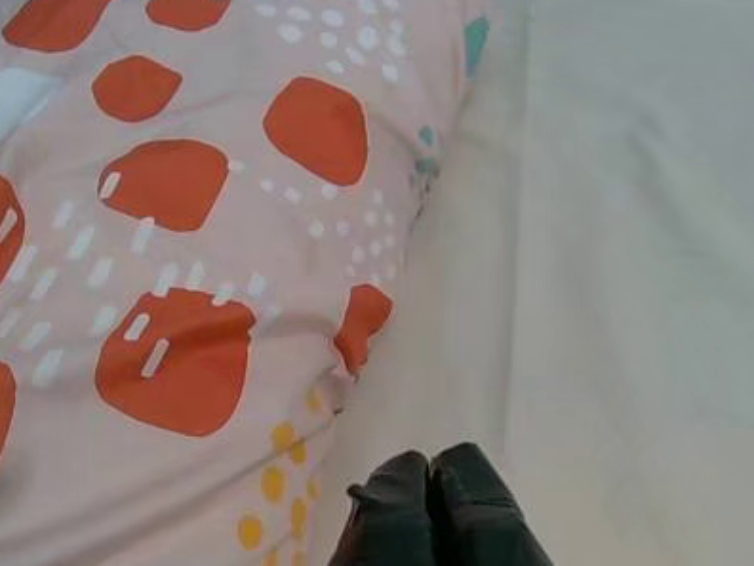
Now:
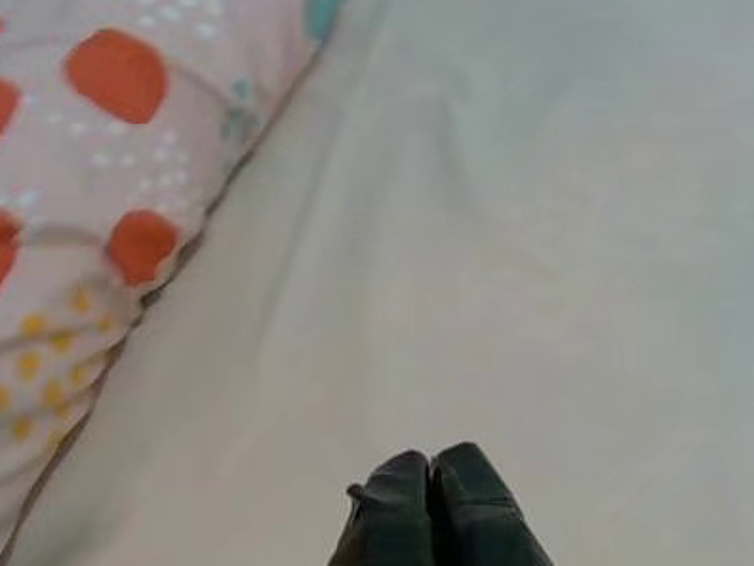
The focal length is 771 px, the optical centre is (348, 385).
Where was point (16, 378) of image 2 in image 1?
[265, 502]
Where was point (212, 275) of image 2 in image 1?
[415, 349]
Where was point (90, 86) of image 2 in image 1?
[296, 146]
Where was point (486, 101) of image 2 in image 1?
[679, 134]
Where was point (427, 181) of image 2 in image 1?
[640, 228]
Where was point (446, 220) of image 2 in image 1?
[676, 272]
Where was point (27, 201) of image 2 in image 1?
[256, 287]
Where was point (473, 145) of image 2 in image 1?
[680, 184]
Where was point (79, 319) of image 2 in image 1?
[314, 420]
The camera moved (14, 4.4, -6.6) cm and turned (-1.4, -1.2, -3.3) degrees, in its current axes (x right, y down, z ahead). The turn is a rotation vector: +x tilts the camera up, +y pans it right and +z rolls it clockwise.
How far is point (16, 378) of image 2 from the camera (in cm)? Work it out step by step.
Same point in image 1: (265, 502)
Lens distortion: small
Without the rotation = (265, 502) rotated by (1.4, 1.2, 3.3) degrees = (276, 478)
Parallax in x = 276 − 16 = 260 px
Pixels from centre = 276 − 348 = -72 px
Depth = (focal length × move right − pixels from centre × move ahead) / parallax = (771 × 14 − (-72) × (-6.6)) / 260 = (10794 − 475.2) / 260 = 10318.8 / 260 = 39.7 cm
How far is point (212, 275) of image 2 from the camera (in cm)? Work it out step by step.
Same point in image 1: (415, 349)
Lens distortion: small
Without the rotation = (415, 349) rotated by (1.4, 1.2, 3.3) degrees = (434, 334)
Parallax in x = 434 − 212 = 222 px
Pixels from centre = 434 − 348 = 86 px
Depth = (focal length × move right − pixels from centre × move ahead) / parallax = (771 × 14 − 86 × (-6.6)) / 222 = (10794 − (-567.6)) / 222 = 11361.6 / 222 = 51.2 cm
